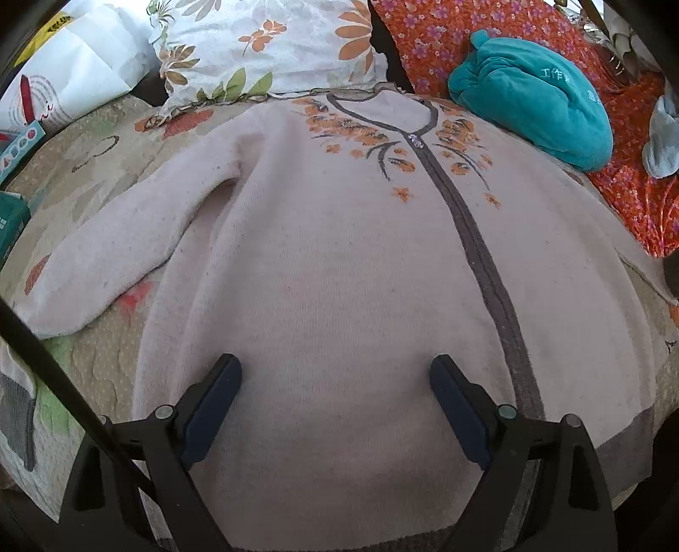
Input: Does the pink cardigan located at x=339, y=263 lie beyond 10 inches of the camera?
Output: No
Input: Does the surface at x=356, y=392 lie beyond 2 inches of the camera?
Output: Yes
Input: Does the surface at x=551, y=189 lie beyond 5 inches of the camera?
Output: Yes
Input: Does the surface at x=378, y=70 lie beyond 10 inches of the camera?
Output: Yes
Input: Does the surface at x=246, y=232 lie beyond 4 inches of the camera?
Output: Yes
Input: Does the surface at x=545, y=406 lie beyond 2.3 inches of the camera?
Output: Yes
